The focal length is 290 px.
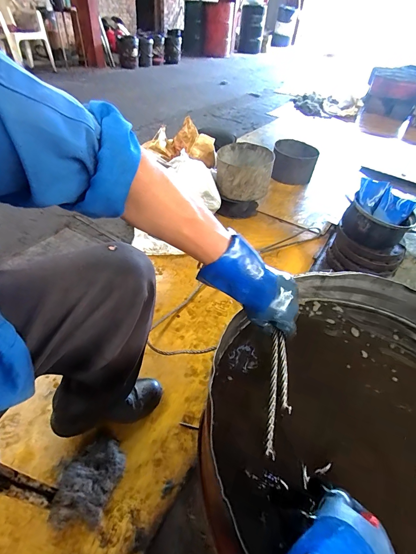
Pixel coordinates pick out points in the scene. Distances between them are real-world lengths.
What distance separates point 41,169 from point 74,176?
0.128 ft

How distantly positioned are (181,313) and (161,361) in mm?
196

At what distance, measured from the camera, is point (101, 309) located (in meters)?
0.442

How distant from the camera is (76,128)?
279mm

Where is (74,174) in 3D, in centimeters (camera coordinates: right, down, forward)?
(-14.1, -10.9, 30.2)

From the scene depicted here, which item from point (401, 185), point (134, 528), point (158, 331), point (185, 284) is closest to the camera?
point (134, 528)

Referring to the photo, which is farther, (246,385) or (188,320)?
(188,320)

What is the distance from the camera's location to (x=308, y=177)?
1742 mm

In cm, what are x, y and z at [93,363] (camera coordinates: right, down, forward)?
(-19.1, 14.1, 49.2)

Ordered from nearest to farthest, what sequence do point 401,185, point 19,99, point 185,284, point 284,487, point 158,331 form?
point 19,99 < point 284,487 < point 158,331 < point 185,284 < point 401,185

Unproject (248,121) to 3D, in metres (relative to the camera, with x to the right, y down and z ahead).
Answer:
(0.369, -1.420, 2.599)

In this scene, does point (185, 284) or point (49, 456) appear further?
point (185, 284)

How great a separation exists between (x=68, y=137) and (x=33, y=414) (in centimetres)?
80.2

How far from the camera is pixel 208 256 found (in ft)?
1.408

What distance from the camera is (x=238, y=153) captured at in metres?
1.525

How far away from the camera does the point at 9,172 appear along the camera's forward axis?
254 mm

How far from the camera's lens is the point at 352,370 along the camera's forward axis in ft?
1.865

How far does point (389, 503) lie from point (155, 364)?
2.130 feet

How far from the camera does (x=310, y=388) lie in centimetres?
52.5

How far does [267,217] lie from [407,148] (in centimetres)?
151.2

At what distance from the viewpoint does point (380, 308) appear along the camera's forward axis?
68.5 centimetres

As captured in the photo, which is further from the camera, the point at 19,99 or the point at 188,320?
the point at 188,320

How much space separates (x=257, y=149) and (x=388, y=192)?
69.1 cm
